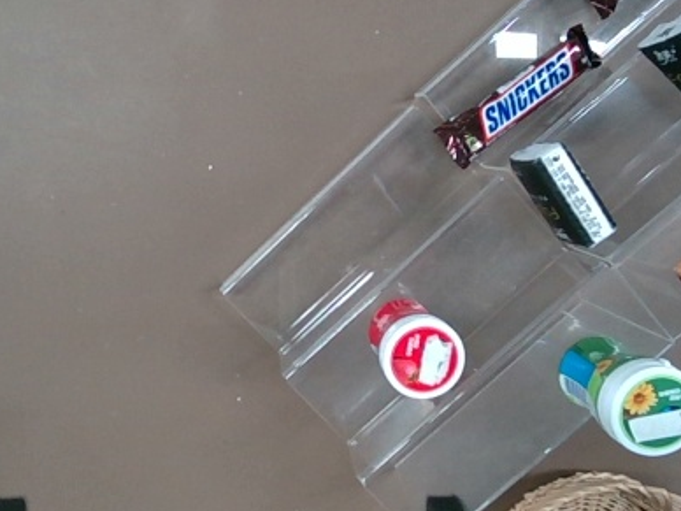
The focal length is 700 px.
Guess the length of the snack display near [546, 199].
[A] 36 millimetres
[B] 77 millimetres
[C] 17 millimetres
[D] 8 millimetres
B
